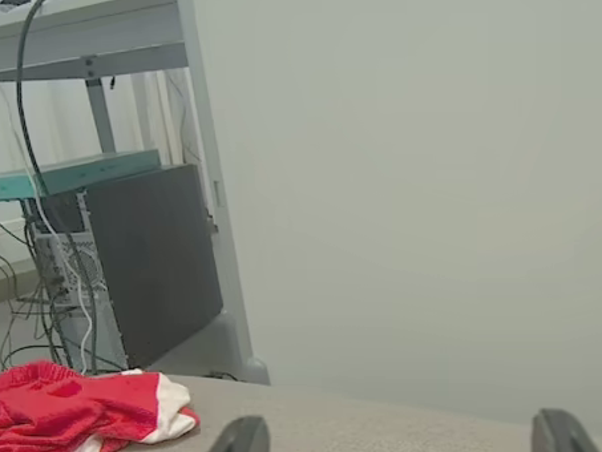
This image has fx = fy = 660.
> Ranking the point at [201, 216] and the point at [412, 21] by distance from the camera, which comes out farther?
the point at [201, 216]
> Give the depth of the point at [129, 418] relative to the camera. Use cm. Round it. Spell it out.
forty-seven centimetres
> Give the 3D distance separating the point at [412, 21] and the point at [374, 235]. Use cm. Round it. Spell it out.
twenty-four centimetres
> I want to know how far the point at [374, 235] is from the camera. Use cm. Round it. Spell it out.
eighty-three centimetres
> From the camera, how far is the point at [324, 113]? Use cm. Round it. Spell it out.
eighty-four centimetres
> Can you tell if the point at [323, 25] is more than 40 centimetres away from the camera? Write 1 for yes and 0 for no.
1
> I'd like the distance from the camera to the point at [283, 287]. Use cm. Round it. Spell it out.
ninety-four centimetres
